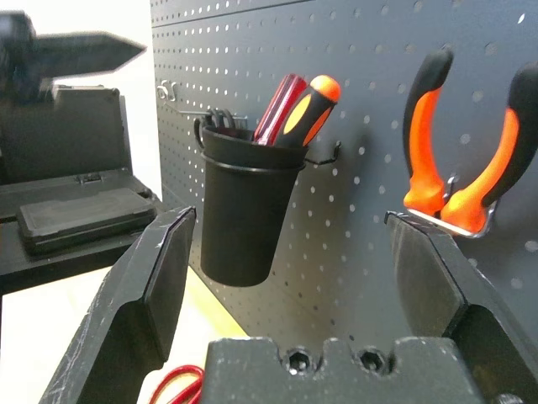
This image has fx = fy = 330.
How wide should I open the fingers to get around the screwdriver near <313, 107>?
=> 24 millimetres
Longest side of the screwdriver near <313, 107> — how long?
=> 55 millimetres
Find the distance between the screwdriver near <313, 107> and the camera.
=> 226 millimetres
